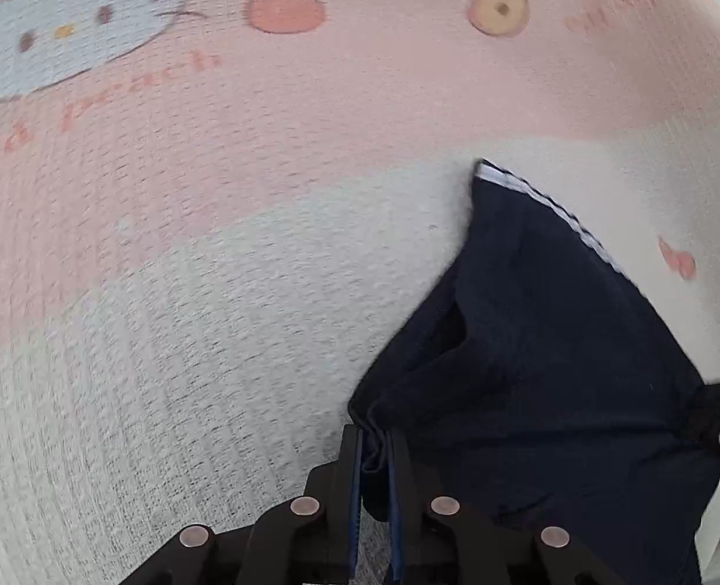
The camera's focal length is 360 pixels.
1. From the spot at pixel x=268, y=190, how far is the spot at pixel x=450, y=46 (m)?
About 0.240 m.
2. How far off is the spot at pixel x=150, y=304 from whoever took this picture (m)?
About 0.125 m.
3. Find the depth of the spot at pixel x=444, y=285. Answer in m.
About 0.146 m.
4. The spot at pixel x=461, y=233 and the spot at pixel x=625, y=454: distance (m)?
About 0.141 m.
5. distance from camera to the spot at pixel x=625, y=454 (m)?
About 0.129 m.
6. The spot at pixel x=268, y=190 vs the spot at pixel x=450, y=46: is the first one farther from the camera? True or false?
False.
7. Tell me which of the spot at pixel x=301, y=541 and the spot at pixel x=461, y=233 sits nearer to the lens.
The spot at pixel x=301, y=541.
